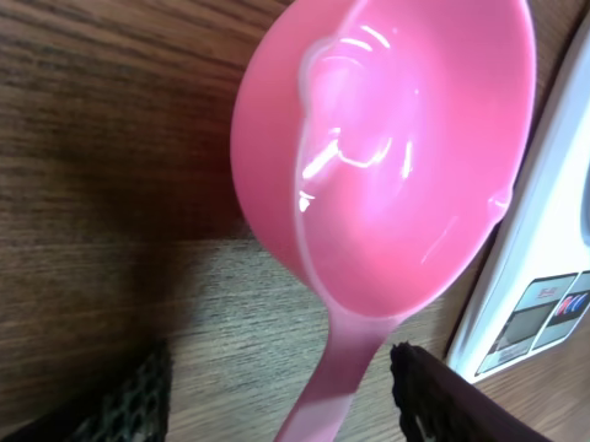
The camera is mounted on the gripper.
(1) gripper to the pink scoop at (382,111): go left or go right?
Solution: Right.
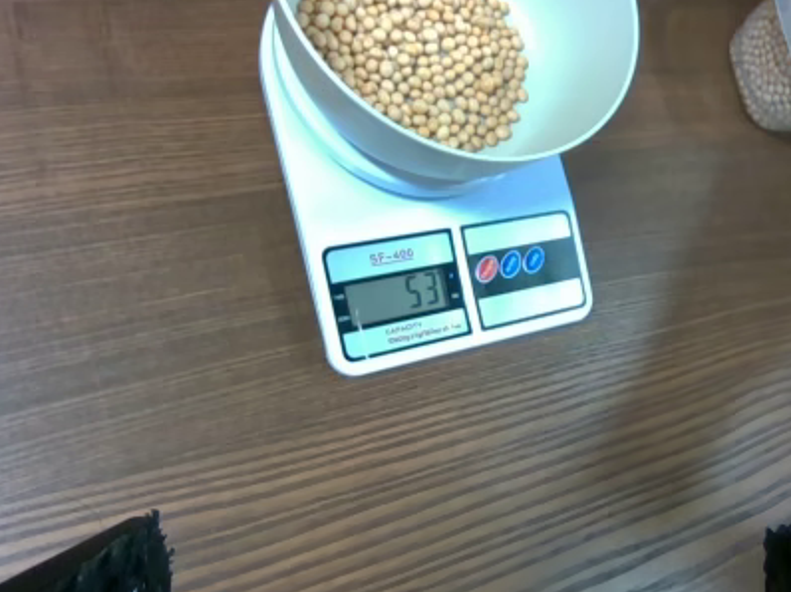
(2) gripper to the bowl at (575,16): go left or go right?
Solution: Right.
